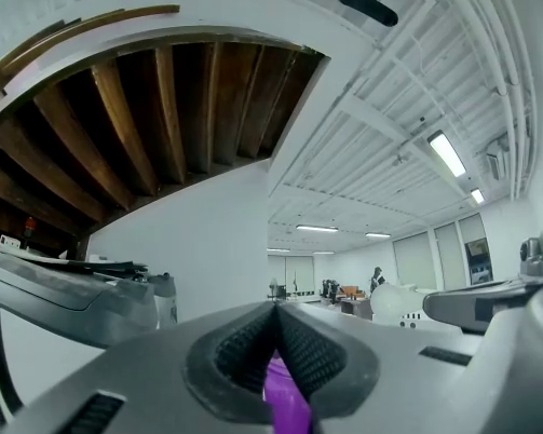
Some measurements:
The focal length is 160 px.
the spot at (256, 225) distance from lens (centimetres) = 175.5
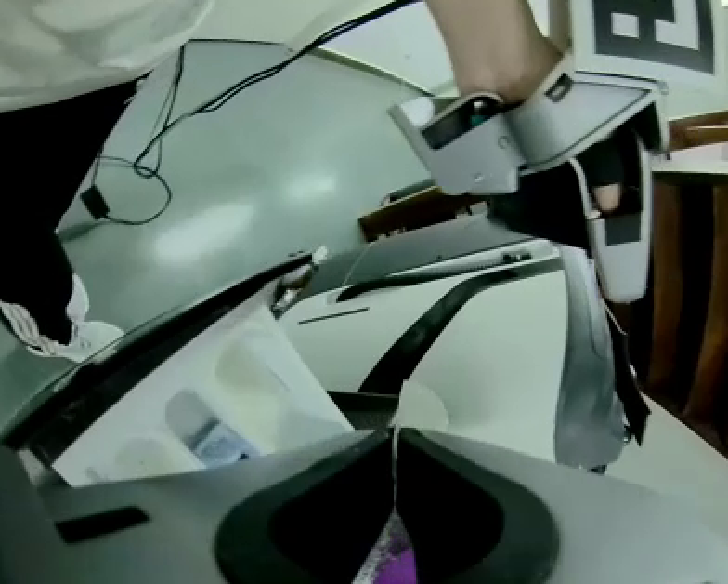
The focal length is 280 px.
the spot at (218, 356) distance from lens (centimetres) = 17.6
